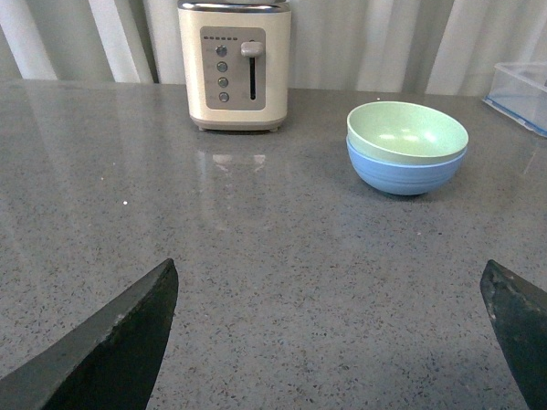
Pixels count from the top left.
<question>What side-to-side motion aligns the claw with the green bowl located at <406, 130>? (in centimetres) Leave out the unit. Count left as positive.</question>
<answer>-14.6</answer>
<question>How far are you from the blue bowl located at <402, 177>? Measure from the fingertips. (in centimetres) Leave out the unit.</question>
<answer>31.0</answer>
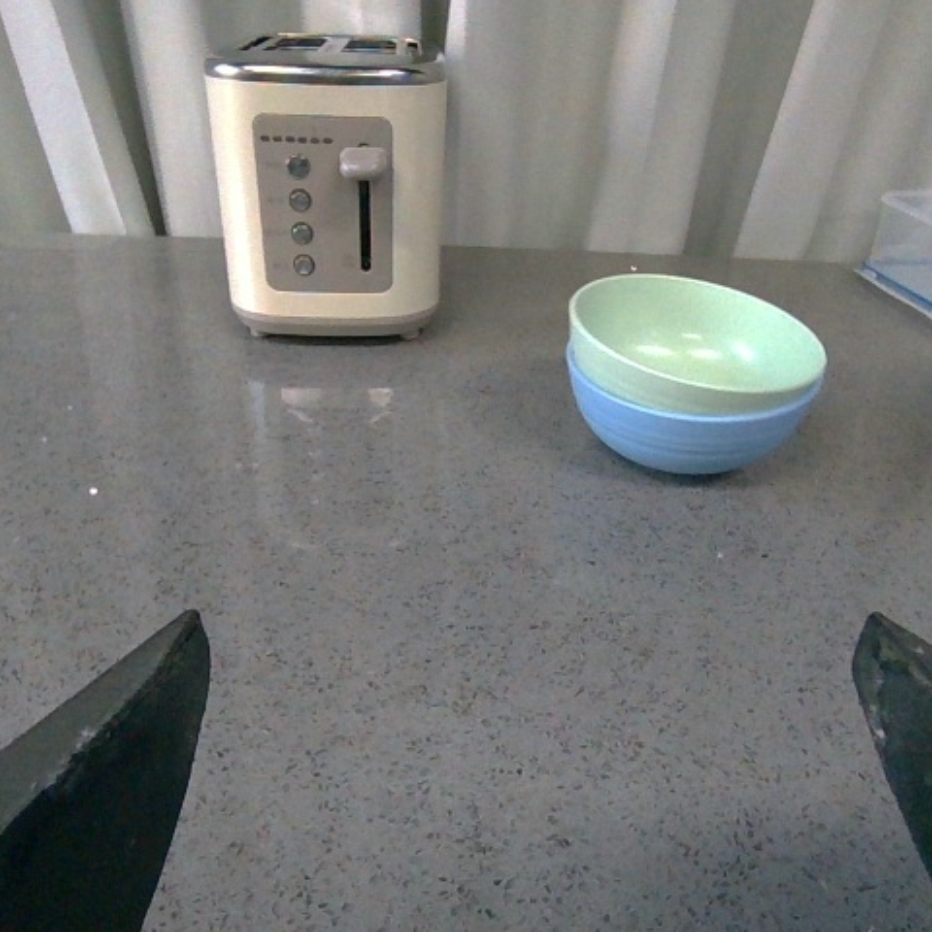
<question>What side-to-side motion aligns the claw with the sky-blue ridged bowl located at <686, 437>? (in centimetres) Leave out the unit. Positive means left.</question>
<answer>-10.9</answer>
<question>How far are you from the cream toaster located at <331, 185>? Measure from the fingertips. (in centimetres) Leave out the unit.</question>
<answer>44.6</answer>
